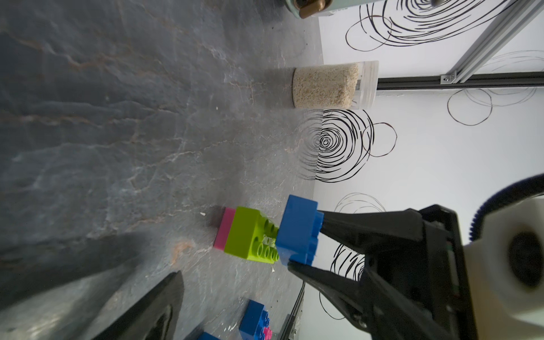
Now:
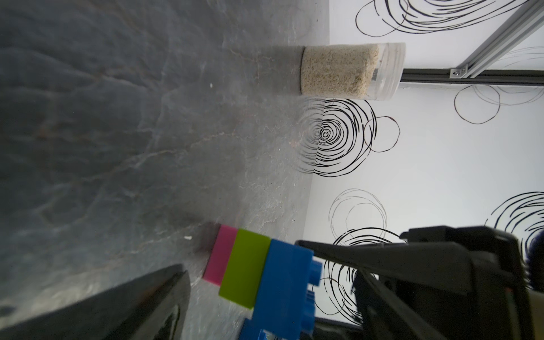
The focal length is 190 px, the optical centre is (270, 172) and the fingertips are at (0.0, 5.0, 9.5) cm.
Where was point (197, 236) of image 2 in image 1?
[209, 214]
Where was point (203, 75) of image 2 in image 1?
[211, 102]
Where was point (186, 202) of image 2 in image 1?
[201, 187]
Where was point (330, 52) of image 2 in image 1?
[316, 71]
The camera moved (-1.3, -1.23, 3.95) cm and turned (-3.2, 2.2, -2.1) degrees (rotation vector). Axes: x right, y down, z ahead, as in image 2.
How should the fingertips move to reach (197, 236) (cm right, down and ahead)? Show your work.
Same point in image 1: (209, 214)
Lens distortion: small
With the camera's turn undone = (209, 214) rotated by (3.2, -2.2, 2.1) degrees = (200, 201)
Shift in y = 201 - 236 = -35 px
Pixels from centre = 201 - 172 = 29 px
Depth = (focal length · move down - pixels from centre · move ahead) / shift = (190 · (-1.23) - 29 · 3.95) / (-35) = (-233.7 - 114.55) / (-35) = -348.25 / (-35) = 9.9 cm
Right of the camera ≈ -3.8 cm
Down from the camera ≈ 3.2 cm
From the fingertips = (right, down, depth) - fingertips = (-3.8, 3.2, 9.9) - (0.0, 5.0, 9.5) = (-3.8, -1.8, 0.4) cm
Between the fingers? maybe
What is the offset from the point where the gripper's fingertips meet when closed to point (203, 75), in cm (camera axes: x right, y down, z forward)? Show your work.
Same point in image 1: (211, 102)
Lens distortion: small, but non-square pixels can throw off triangulation
Depth by eye ≈ 8.8 cm
Right of the camera ≈ -3.1 cm
Down from the camera ≈ -4.2 cm
From the fingertips = (right, down, depth) - fingertips = (-3.1, -4.2, 8.8) - (0.0, 5.0, 9.5) = (-3.1, -9.2, -0.7) cm
Between the fingers? no
